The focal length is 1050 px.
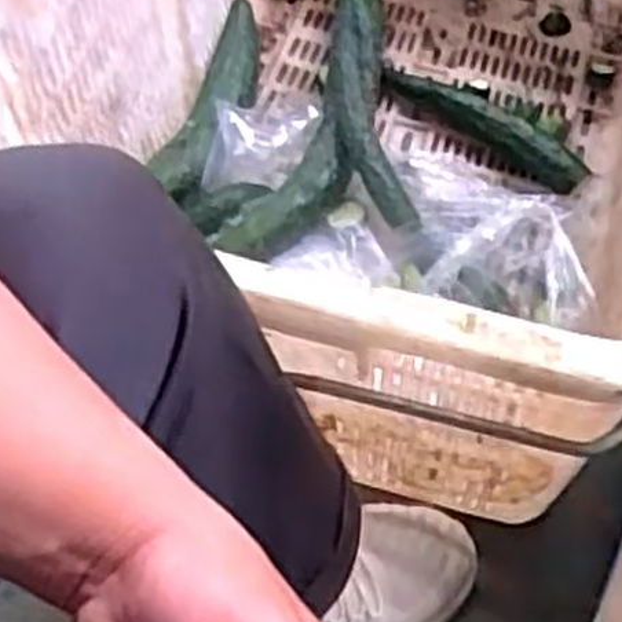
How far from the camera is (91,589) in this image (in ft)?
1.117

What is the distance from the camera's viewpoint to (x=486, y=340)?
0.493 meters

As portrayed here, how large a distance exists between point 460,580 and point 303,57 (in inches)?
20.64

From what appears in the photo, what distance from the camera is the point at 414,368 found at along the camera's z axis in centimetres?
58.0

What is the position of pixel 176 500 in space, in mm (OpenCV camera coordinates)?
(-41, 58, 345)

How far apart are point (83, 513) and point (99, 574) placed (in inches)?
0.76

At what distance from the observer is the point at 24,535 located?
1.116 ft

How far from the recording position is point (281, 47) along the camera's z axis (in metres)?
1.035

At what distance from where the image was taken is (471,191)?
91.2cm

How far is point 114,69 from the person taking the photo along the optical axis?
80.7cm

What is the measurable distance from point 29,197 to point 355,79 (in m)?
0.553

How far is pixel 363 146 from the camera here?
0.892 metres

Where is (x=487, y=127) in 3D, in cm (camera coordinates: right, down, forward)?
(16.2, -16.8, 94.6)

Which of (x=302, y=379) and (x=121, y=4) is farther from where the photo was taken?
(x=121, y=4)

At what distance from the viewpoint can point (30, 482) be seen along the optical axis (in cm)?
33.7

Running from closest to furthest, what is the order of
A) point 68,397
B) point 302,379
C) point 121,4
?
point 68,397 → point 302,379 → point 121,4

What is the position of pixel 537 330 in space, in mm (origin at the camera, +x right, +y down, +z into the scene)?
(107, 9, 494)

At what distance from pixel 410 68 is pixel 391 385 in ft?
1.672

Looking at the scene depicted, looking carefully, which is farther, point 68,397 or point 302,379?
point 302,379

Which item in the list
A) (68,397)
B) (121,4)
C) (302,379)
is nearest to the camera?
(68,397)

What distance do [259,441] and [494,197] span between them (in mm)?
446

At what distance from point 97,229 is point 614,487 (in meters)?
0.521
